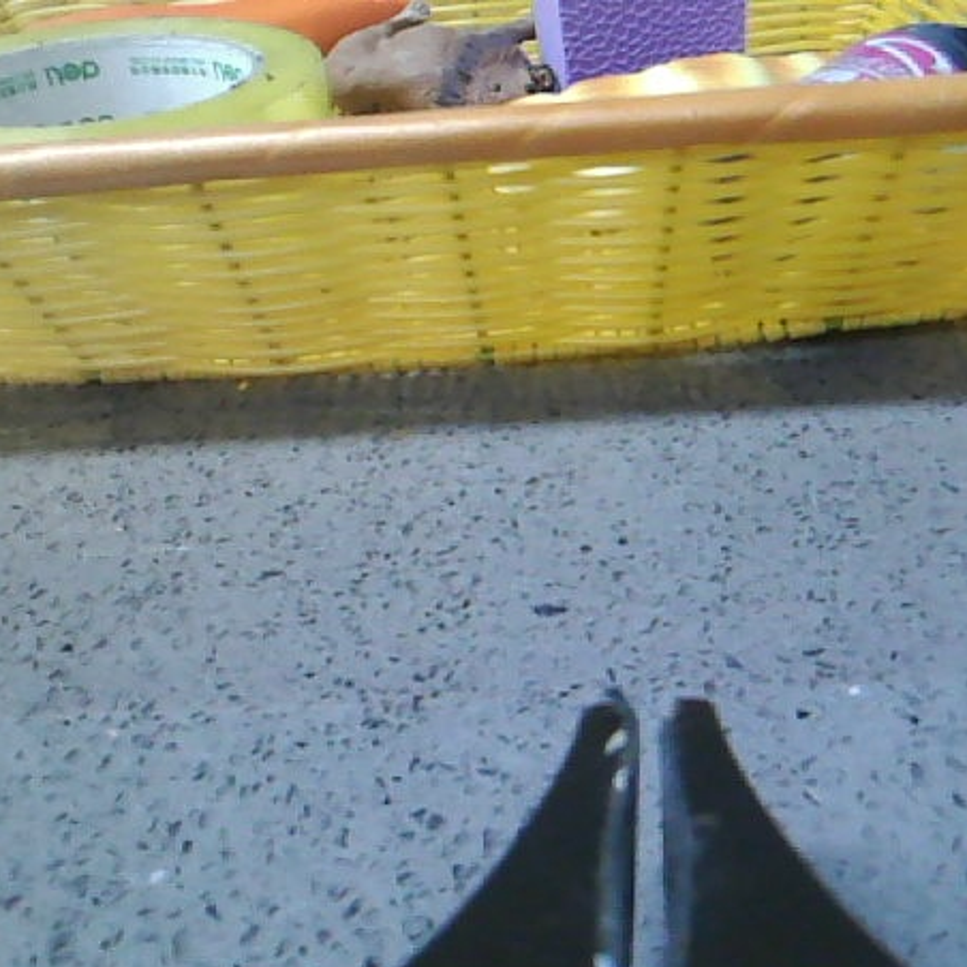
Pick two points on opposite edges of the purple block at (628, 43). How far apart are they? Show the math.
Physical size ~ 6.7 cm
Opposite edges: (540, 43), (745, 43)
Apparent size = 745 - 540 = 205 px
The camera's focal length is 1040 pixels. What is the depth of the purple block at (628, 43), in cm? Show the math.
Depth = focal length * physical size / apparent size = 1040 * 6.7 / 205 = 34.0 cm
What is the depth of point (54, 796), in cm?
16.3
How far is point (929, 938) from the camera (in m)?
0.142
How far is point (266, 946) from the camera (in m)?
0.143
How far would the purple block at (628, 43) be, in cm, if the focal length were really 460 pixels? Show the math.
Depth = focal length * physical size / apparent size = 460 * 6.7 / 205 = 15.0 cm
